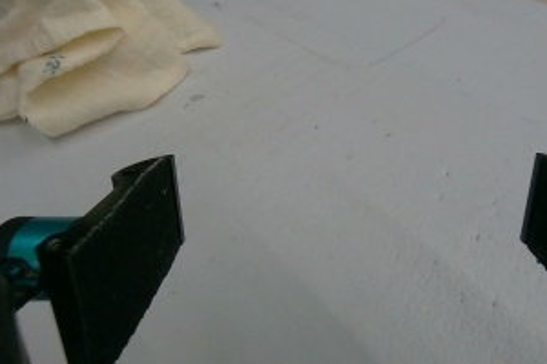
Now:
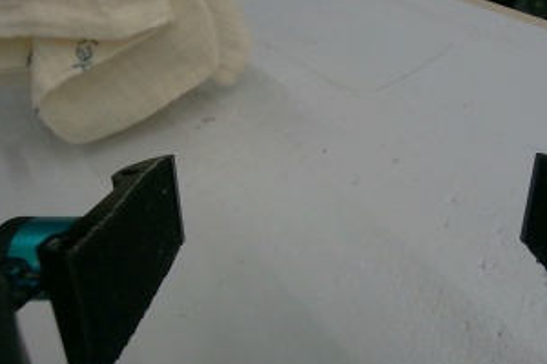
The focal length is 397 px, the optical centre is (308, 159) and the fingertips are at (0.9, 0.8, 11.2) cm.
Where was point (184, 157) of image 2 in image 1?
[173, 135]
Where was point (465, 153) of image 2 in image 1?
[459, 127]
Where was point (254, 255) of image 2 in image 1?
[246, 231]
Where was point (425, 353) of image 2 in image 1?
[420, 324]
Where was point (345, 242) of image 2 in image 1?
[338, 217]
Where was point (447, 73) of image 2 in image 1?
[441, 48]
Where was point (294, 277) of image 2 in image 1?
[287, 252]
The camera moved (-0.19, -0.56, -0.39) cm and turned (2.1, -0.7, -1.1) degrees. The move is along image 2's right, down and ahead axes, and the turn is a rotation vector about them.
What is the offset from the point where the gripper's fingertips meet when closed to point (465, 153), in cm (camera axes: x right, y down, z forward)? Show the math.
Same point in image 1: (459, 127)
Lens distortion: small
With the camera's turn undone = (459, 127) rotated by (-2.1, 0.7, 1.1) degrees = (465, 144)
Disparity in y = 144 − 153 = -9 px, too small to triangulate
Depth ≈ 25.4 cm
Right of the camera = (x − centre x) × depth ÷ focal length = (465 − 308) × 25.4 ÷ 397 = 10.0 cm
Down from the camera = (y − centre y) × depth ÷ focal length = (153 − 159) × 25.4 ÷ 397 = -0.4 cm
Offset = (right, down, depth) − fingertips = (10.0, -0.4, 25.4) − (0.9, 0.8, 11.2) = (9.1, -1.2, 14.2) cm
Between the fingers? no
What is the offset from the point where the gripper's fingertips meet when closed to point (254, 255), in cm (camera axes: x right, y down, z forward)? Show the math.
Same point in image 1: (246, 231)
Lens distortion: small
With the camera's turn undone = (246, 231) rotated by (-2.1, 0.7, 1.1) degrees = (249, 245)
Disparity in y = 245 − 255 = -10 px
Pixels from centre = 245 − 159 = 86 px
Depth = (focal length × move down − pixels from centre × move ahead) ÷ disparity = (397 × (-0.56) − 86 × (-0.39)) ÷ (-10) = (-222.32 − (-33.54)) ÷ (-10) = -188.78 ÷ (-10) = 18.9 cm
Right of the camera = (x − centre x) × depth ÷ focal length = (254 − 308) × 18.9 ÷ 397 = -2.6 cm
Down from the camera = (y − centre y) × depth ÷ focal length = (255 − 159) × 18.9 ÷ 397 = 4.6 cm
Offset = (right, down, depth) − fingertips = (-2.6, 4.6, 18.9) − (0.9, 0.8, 11.2) = (-3.5, 3.8, 7.7) cm
Between the fingers? no
